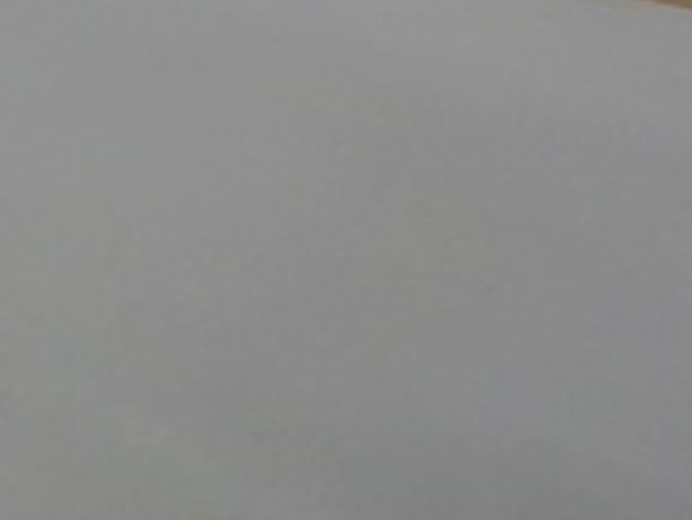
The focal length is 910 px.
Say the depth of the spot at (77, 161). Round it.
Roughly 11 inches.
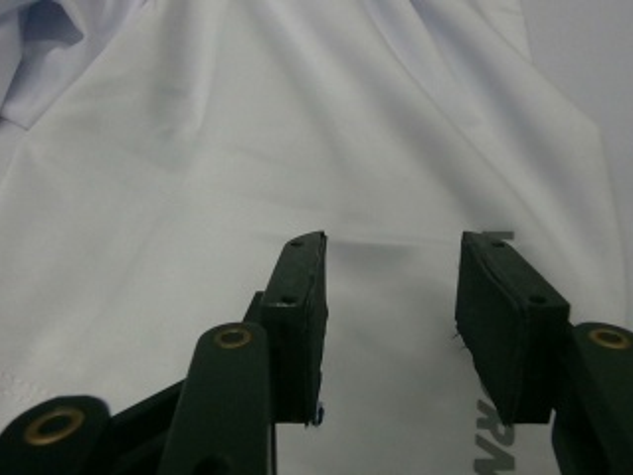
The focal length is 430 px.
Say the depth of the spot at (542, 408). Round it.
Roughly 3 inches.
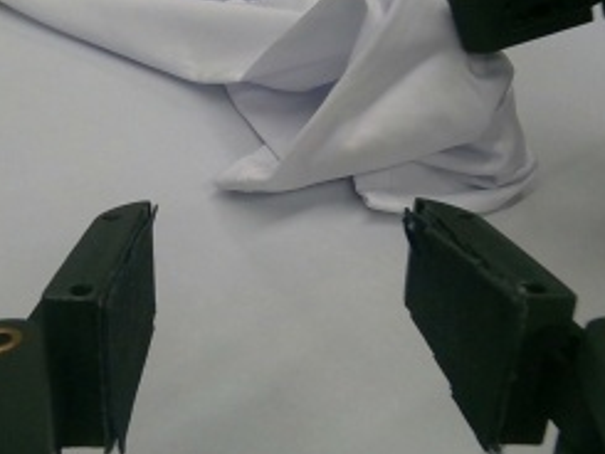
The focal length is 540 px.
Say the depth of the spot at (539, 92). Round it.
Roughly 12 inches.
